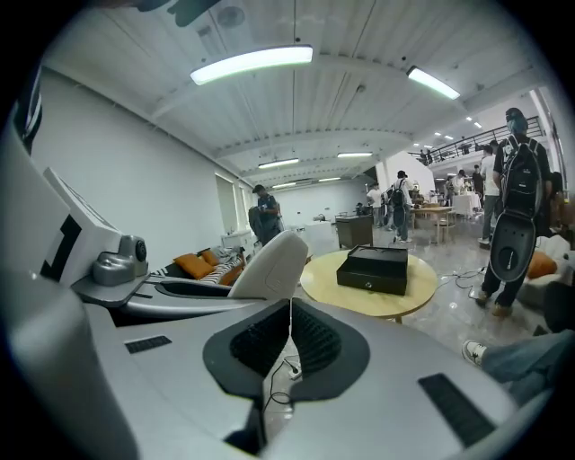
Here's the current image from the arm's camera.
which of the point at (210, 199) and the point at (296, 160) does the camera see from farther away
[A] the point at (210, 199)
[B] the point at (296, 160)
B
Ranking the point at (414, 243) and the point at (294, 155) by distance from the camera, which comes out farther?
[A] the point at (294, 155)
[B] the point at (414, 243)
A
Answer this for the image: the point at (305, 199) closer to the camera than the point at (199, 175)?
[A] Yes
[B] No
B
